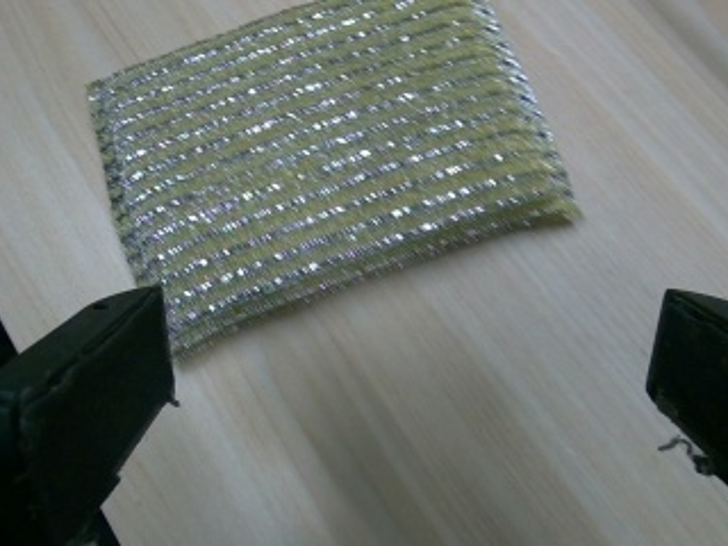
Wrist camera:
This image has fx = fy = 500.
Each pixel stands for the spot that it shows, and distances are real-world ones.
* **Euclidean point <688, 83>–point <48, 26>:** 219 mm
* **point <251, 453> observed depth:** 139 mm
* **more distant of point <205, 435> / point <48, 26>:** Point <48, 26>
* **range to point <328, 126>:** 158 mm
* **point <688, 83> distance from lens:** 156 mm
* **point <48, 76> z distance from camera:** 171 mm
